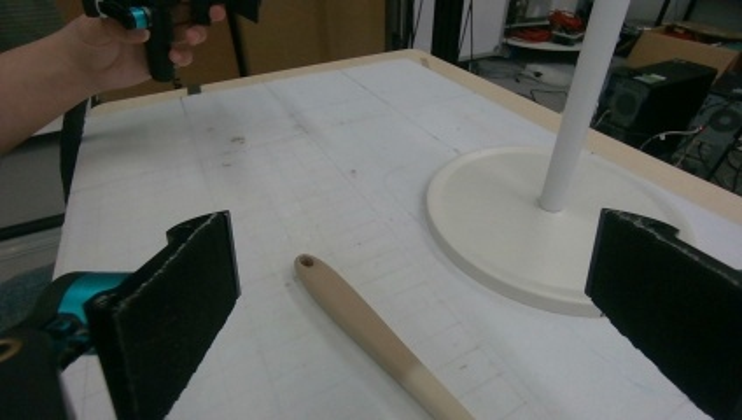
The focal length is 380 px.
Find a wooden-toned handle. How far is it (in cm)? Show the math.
Pixel: (354, 315)
Edges: (369, 353), (391, 330)
Apparent size = sqrt((391 - 369)^2 + (353 - 330)^2) = 32 px
Physical size ≈ 1.8 cm
Depth = focal length * physical size / apparent size = 380 * 1.8 / 32 = 21.4 cm
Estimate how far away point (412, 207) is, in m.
0.34
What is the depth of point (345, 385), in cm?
21.1
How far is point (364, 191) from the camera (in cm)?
35.9
